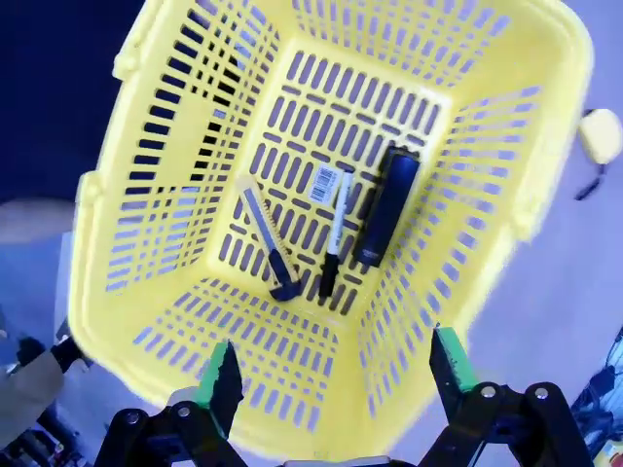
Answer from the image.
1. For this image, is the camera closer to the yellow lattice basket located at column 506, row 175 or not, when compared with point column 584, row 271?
yes
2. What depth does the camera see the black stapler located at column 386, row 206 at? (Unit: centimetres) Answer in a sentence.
It's about 30.8 cm away.
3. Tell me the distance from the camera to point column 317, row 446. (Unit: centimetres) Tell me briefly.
22.9 cm, roughly.
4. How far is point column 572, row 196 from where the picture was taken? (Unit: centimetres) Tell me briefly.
Looks like 32.5 cm.
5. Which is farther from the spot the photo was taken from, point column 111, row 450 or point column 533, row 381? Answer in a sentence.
It would be point column 533, row 381.
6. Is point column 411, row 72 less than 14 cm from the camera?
no
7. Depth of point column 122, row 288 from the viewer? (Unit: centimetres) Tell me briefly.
Approximately 26.6 cm.
